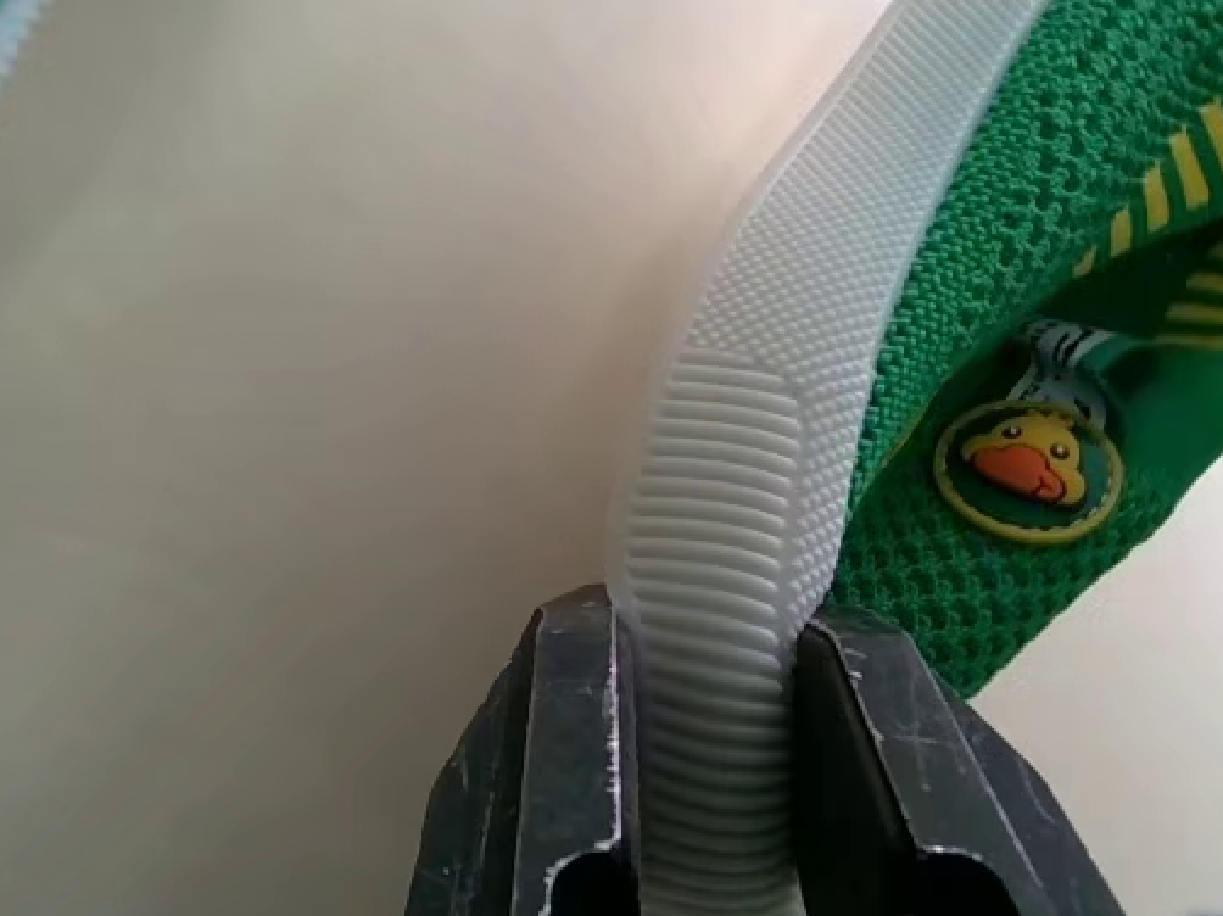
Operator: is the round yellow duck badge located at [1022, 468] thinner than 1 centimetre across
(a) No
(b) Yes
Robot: a
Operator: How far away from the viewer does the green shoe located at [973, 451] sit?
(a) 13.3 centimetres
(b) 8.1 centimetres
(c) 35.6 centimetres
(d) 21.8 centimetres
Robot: a
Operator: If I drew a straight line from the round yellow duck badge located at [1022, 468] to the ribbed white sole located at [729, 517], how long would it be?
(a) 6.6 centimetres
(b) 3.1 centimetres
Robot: a
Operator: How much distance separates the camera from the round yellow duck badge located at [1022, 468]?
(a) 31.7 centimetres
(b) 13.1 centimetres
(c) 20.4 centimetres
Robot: b
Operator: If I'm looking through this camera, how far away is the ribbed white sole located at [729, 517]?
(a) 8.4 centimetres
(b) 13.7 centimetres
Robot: a
